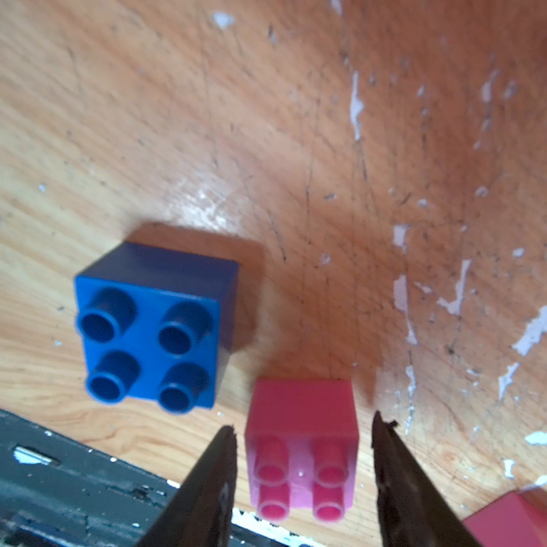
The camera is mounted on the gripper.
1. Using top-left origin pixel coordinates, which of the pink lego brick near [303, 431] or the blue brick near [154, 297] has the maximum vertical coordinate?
the pink lego brick
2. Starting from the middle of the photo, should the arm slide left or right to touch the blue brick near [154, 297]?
left
